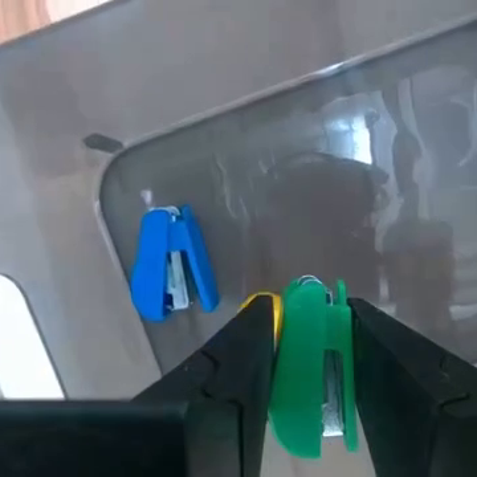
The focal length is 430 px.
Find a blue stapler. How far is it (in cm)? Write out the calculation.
Pixel: (170, 244)
Opposite edges: (157, 208), (178, 309)
Apparent size = √((178 − 157)² + (309 − 208)²) = 103 px
Actual size ≈ 3.6 cm
Depth = focal length × actual size / apparent size = 430 × 3.6 / 103 = 15.0 cm
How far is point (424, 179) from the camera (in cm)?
15.8
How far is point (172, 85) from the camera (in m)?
0.162
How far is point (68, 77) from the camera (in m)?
0.164
